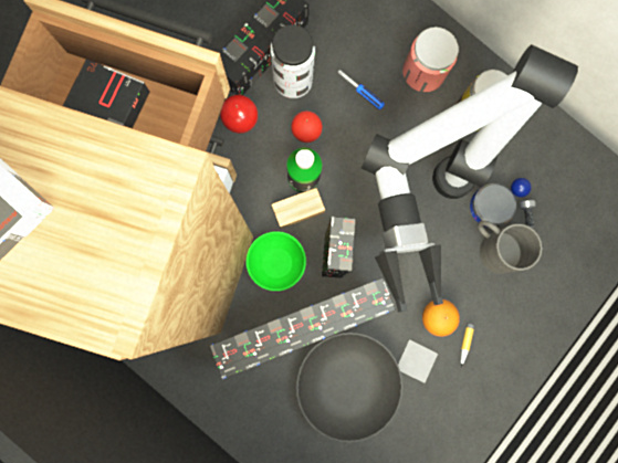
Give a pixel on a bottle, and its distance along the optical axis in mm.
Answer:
[304, 169], 929 mm

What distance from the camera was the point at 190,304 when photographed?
629mm

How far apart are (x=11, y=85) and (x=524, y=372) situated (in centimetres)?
94.7

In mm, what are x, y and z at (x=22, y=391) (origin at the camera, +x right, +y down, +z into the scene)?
(-346, 195, 647)

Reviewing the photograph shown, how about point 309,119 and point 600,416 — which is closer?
point 309,119

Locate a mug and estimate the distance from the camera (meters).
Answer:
(511,246), 1.028 meters

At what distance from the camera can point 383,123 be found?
1064mm

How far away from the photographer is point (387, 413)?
3.105 ft

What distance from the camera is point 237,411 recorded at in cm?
97.1

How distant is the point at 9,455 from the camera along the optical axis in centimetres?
54.3

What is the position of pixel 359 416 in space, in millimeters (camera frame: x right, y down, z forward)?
(95, 346, 966)

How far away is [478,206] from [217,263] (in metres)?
0.55

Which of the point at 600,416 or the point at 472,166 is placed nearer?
the point at 472,166

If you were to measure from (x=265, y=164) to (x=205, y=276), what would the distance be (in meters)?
0.43

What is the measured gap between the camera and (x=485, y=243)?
1001 mm

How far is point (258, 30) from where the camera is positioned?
1011mm

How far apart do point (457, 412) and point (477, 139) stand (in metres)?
0.51

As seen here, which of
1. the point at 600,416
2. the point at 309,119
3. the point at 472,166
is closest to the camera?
the point at 472,166

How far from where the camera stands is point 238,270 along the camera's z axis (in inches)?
37.56
